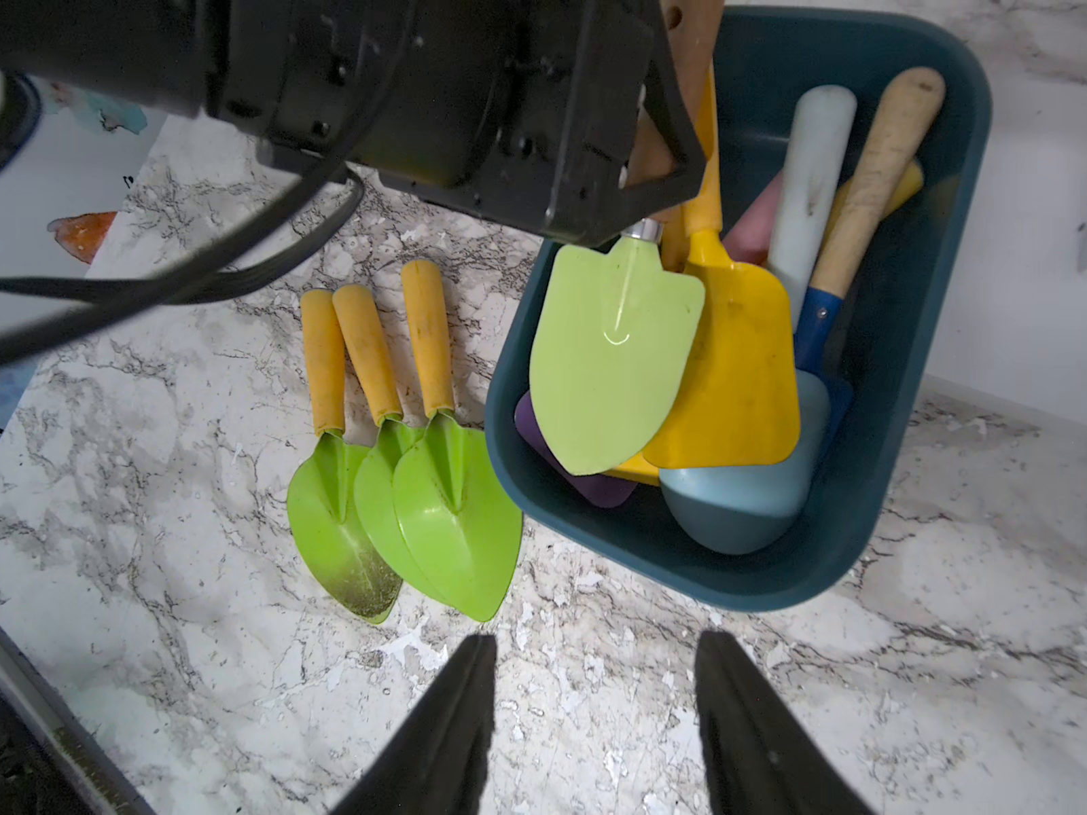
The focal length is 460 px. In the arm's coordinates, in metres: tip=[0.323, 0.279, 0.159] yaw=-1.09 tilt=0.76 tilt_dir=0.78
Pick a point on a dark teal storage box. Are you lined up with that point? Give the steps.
Dark teal storage box: pixel (787, 52)
Spot straight below the gripper: (662, 588)
Offset right in the image ≈ 0.074 m
Offset up in the image ≈ 0.237 m
Image right, in the arm's axes = (cos(yaw), sin(yaw)) = (cos(-1.09), sin(-1.09)) = (0.462, -0.887)
Image up, in the arm's axes = (-sin(yaw), cos(yaw)) = (0.887, 0.462)
Move = offset right × image right + offset up × image up = 0.074 × (0.462, -0.887) + 0.237 × (0.887, 0.462) = (0.244, 0.044) m
Goal = tip + move = (0.323, 0.279) + (0.244, 0.044) = (0.567, 0.323) m
Distance to move = √(0.244² + 0.044²) = 0.248 m
Lined up (within 0.02 m)? 0.248 ≥ 0.02, so no
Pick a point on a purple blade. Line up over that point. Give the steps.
Purple blade: pixel (605, 490)
Spot straight below the gripper: (662, 588)
Offset right in the image ≈ -0.024 m
Offset up in the image ≈ 0.045 m
Image right, in the arm's axes = (cos(yaw), sin(yaw)) = (cos(-1.09), sin(-1.09)) = (0.462, -0.887)
Image up, in the arm's axes = (-sin(yaw), cos(yaw)) = (0.887, 0.462)
Move = offset right × image right + offset up × image up = -0.024 × (0.462, -0.887) + 0.045 × (0.887, 0.462) = (0.029, 0.042) m
Goal = tip + move = (0.323, 0.279) + (0.029, 0.042) = (0.352, 0.321) m
Distance to move = √(0.029² + 0.042²) = 0.051 m
Already lined up (within 0.02 m)? 0.051 ≥ 0.02, so no
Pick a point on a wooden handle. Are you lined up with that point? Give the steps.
Wooden handle: pixel (914, 94)
Spot straight below the gripper: (662, 588)
Offset right in the image ≈ 0.116 m
Offset up in the image ≈ 0.188 m
Image right, in the arm's axes = (cos(yaw), sin(yaw)) = (cos(-1.09), sin(-1.09)) = (0.462, -0.887)
Image up, in the arm's axes = (-sin(yaw), cos(yaw)) = (0.887, 0.462)
Move = offset right × image right + offset up × image up = 0.116 × (0.462, -0.887) + 0.188 × (0.887, 0.462) = (0.220, -0.016) m
Goal = tip + move = (0.323, 0.279) + (0.220, -0.016) = (0.543, 0.263) m
Distance to move = √(0.220² + (-0.016)²) = 0.221 m
Lined up (within 0.02 m)? 0.221 ≥ 0.02, so no
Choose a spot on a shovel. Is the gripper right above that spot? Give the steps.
Shovel: pixel (333, 541)
Spot straight below the gripper: (662, 588)
Offset right in the image ≈ -0.191 m
Offset up in the image ≈ 0.019 m
Image right, in the arm's axes = (cos(yaw), sin(yaw)) = (cos(-1.09), sin(-1.09)) = (0.462, -0.887)
Image up, in the arm's axes = (-sin(yaw), cos(yaw)) = (0.887, 0.462)
Move = offset right × image right + offset up × image up = -0.191 × (0.462, -0.887) + 0.019 × (0.887, 0.462) = (-0.071, 0.178) m
Goal = tip + move = (0.323, 0.279) + (-0.071, 0.178) = (0.252, 0.457) m
Distance to move = √((-0.071)² + 0.178²) = 0.192 m
Lined up (within 0.02 m)? 0.192 ≥ 0.02, so no
